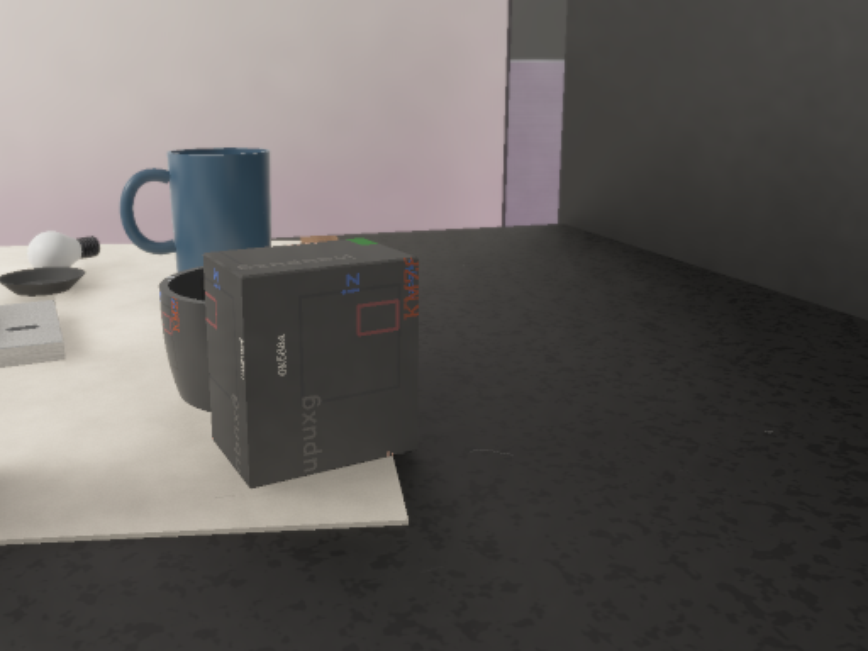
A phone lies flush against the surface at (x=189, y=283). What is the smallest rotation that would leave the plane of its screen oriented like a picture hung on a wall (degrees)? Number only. 1
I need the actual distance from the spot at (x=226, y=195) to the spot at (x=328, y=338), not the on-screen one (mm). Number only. 316
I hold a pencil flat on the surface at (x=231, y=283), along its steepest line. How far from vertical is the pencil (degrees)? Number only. 1
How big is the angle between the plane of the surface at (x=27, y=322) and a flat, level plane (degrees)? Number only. 1
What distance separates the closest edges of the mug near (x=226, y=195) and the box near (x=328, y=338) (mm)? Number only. 265
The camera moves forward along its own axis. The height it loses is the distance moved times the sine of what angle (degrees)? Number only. 16
